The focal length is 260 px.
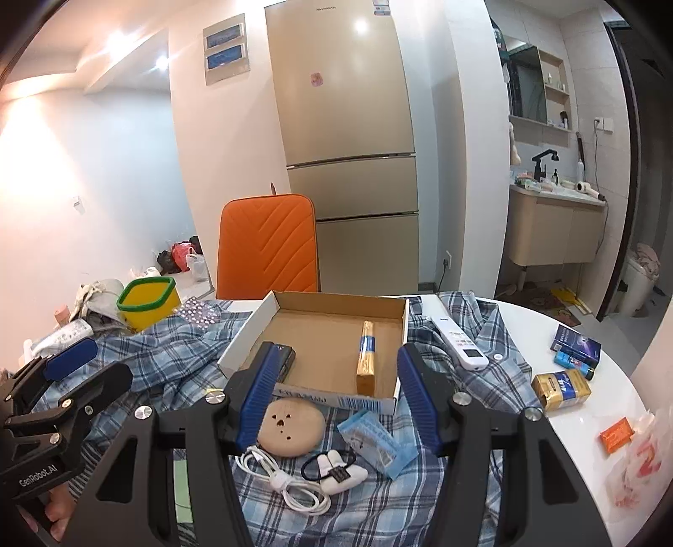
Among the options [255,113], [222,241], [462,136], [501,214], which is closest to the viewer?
[222,241]

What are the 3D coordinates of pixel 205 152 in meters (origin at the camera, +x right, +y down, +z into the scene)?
(-0.871, -0.868, 1.420)

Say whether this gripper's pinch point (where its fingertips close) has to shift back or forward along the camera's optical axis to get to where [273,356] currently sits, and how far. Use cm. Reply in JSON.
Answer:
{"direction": "back", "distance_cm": 2.1}

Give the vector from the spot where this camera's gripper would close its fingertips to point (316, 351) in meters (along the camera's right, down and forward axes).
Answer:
(-0.030, 0.068, 0.250)

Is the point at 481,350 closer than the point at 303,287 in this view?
Yes

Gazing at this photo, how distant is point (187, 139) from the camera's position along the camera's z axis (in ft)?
4.500

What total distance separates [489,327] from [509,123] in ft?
3.552

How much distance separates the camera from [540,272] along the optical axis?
1583 mm

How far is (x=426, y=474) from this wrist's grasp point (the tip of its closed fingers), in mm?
187

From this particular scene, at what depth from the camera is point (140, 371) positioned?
0.289 m

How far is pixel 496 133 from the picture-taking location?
2.813ft

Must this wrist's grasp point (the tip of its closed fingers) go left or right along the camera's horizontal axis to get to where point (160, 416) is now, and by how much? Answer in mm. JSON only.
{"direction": "left", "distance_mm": 60}

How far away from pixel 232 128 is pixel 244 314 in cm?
142.7

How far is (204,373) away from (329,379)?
20.2cm

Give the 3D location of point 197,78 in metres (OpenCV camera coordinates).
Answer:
(-0.929, -1.362, 1.144)

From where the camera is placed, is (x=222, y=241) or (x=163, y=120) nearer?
(x=222, y=241)

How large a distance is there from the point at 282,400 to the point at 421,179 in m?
1.519

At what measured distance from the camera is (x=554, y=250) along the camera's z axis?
3.534ft

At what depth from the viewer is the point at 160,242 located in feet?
8.928

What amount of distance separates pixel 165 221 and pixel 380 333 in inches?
133.34

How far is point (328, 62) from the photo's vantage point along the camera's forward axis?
2.424 ft

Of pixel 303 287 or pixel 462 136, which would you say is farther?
pixel 462 136

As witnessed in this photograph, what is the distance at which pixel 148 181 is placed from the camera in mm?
2382

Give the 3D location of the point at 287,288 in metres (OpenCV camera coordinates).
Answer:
(-0.132, 0.018, 0.693)

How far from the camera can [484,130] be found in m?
0.863

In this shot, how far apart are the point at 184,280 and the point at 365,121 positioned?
2465mm

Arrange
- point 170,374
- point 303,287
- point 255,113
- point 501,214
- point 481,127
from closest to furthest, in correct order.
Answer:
1. point 170,374
2. point 303,287
3. point 481,127
4. point 501,214
5. point 255,113
